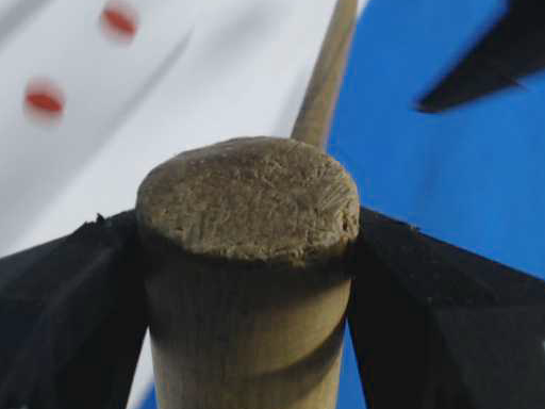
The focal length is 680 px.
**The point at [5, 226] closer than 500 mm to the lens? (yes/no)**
Yes

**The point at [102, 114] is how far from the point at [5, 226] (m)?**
0.070

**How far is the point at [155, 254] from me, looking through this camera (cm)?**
11.4

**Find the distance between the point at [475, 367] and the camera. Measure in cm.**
8.7

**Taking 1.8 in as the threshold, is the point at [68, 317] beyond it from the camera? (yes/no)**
Yes

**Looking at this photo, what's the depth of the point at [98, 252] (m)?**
0.117

